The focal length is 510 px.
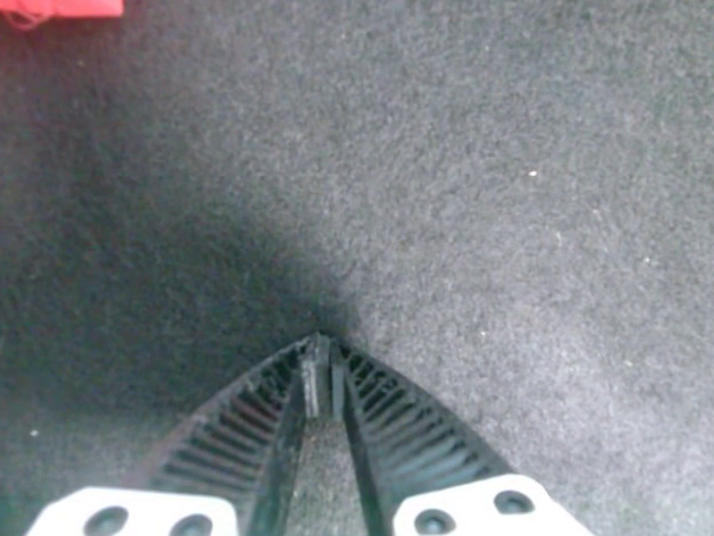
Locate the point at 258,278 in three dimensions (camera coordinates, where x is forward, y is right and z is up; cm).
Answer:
(13.4, -2.6, -0.3)

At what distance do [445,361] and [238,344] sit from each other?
0.183 feet

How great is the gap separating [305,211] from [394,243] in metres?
0.025

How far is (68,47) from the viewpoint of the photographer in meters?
0.121

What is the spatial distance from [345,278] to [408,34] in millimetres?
64

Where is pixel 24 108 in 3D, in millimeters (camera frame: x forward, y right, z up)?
(123, -80, 39)

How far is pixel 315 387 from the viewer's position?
5.02 inches

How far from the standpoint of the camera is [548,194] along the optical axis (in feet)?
0.454

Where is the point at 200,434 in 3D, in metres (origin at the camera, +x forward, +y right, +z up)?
(0.098, -0.030, -0.032)

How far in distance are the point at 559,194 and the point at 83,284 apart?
12.6 cm

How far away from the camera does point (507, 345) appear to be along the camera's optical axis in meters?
0.142

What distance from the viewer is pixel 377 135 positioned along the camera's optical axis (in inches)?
5.22

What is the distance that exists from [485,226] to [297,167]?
0.052 m

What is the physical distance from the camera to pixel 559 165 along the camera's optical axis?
5.42 inches

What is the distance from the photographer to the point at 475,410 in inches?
5.66

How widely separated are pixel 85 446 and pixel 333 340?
71mm

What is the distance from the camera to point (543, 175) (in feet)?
0.452

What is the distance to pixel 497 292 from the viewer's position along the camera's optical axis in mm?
140
